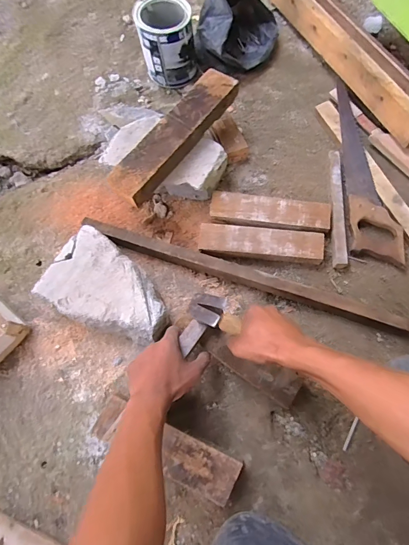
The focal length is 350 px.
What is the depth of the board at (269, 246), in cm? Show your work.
Edges: (197, 237), (324, 249)
Physical size ≈ 23.5 cm
Size in the image = √((324 − 197)² + (249 − 237)²) = 128 px
Depth = focal length × physical size / size in the image = 350 × 23.5 / 128 = 64.3 cm
